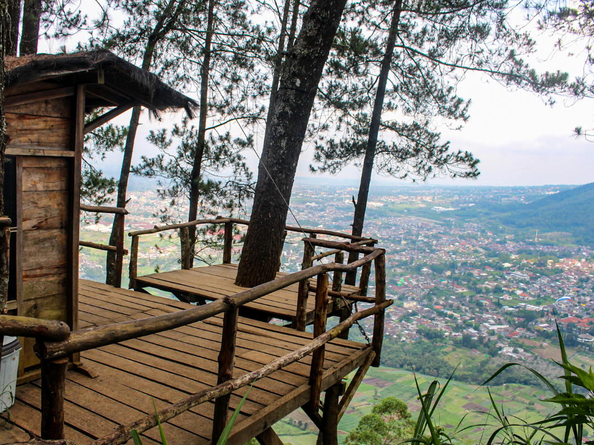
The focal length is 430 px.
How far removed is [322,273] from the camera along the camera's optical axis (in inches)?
138

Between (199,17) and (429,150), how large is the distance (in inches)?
223

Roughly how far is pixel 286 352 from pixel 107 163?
24.1 ft

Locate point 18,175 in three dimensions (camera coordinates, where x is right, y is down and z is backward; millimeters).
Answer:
(-1827, -308, -2789)

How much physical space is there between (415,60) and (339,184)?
156 feet

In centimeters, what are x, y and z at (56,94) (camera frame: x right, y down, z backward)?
(-166, -89, -294)

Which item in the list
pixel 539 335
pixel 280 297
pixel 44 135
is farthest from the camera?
pixel 539 335

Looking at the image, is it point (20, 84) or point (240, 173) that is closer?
point (20, 84)

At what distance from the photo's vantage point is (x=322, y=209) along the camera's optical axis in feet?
102

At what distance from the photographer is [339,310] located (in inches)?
233

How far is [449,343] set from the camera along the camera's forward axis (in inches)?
947

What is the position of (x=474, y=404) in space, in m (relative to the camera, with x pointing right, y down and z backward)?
(7.96, 8.18, -19.52)

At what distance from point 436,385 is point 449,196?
54586 millimetres

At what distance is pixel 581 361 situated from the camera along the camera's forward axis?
2131cm

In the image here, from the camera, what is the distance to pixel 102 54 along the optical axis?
2.87 m

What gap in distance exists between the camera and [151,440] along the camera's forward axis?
2.35m

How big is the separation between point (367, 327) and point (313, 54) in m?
23.5

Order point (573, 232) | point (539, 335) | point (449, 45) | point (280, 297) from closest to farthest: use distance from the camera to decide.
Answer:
1. point (280, 297)
2. point (449, 45)
3. point (539, 335)
4. point (573, 232)

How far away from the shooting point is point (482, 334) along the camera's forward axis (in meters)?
25.7

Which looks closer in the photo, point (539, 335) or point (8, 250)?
point (8, 250)

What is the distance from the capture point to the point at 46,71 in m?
2.66

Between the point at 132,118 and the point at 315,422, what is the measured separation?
7.63 meters

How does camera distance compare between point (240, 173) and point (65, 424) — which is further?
point (240, 173)
